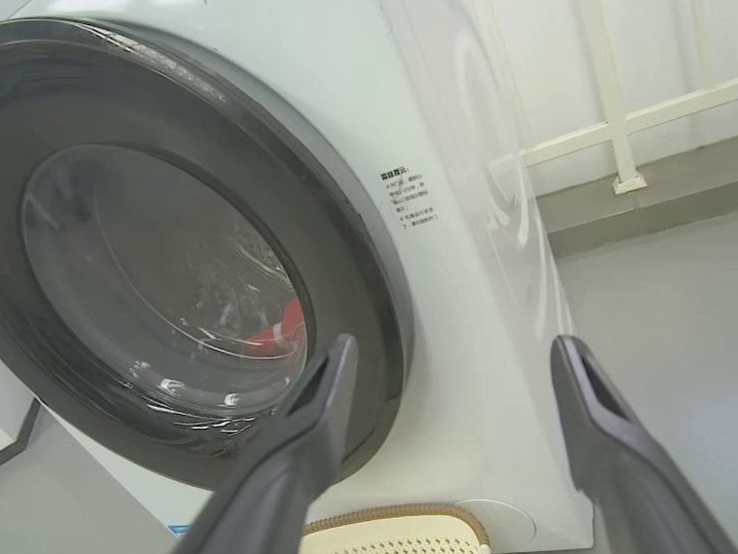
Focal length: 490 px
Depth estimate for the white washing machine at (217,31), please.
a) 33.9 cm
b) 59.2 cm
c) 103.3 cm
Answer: a
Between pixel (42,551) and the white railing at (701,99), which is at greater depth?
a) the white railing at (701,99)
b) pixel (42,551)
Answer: b
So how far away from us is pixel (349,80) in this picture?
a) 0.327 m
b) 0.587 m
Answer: a
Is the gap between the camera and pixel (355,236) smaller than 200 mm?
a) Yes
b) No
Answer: b
